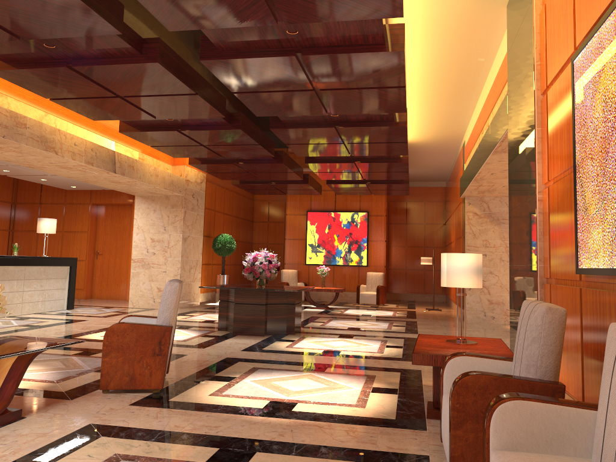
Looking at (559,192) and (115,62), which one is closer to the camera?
(559,192)

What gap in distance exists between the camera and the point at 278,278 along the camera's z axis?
19.4 m

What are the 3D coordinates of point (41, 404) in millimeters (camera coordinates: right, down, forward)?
(-2074, 1515, 4144)

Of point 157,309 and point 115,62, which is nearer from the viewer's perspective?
point 115,62

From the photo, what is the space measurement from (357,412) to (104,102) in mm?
5435

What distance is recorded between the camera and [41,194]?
15.4 metres

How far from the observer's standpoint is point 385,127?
8247mm

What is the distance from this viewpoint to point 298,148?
993 cm

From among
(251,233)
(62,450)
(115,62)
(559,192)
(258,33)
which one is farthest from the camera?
(251,233)

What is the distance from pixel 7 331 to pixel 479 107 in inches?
338

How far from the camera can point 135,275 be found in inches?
515

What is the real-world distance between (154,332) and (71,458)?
1.61 meters

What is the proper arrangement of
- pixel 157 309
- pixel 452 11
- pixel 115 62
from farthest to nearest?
pixel 157 309, pixel 452 11, pixel 115 62

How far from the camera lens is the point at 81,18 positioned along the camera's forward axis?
4783mm

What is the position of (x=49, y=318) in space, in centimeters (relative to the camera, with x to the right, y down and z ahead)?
(-485, 204, 997)

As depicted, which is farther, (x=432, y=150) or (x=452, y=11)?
(x=432, y=150)

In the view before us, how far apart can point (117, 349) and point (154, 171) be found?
748 cm

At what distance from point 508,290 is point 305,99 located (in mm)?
6974

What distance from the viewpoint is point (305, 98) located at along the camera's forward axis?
22.7 ft

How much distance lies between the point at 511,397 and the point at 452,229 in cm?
1280

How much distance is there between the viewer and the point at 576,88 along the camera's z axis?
138 inches

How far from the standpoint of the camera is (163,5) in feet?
14.8

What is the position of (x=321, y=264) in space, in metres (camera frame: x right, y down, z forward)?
(0.43, 1.76, 16.92)
